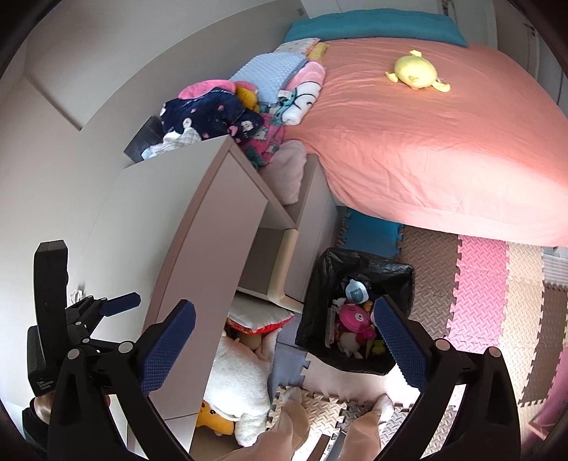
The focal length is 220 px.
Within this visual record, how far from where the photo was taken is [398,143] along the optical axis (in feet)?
1.768

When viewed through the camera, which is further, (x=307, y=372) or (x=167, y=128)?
(x=307, y=372)

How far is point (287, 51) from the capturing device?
92.0 centimetres

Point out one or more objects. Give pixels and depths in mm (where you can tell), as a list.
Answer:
- bin (359,270): 713 mm
- floor mats (497,301)
- bed (426,142): 497 mm

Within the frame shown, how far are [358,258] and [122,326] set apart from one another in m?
0.657

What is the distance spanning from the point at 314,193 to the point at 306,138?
0.186m

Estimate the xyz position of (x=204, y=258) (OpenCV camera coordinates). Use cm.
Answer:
(-12.0, 3.0, 31.4)

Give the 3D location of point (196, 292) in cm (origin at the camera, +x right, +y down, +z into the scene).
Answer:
(-13.2, 8.1, 30.5)

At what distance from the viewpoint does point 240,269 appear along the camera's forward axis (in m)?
0.403

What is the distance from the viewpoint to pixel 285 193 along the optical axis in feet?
1.977

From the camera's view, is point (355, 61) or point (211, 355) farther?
point (355, 61)

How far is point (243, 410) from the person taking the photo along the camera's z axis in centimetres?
68.7

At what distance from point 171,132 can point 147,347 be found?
27.87 inches

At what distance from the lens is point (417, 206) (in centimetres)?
67.8

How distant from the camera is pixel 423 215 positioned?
703 millimetres

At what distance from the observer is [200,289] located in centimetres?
31.2

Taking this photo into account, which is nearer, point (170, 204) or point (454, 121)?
point (170, 204)

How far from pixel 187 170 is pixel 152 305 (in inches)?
8.56
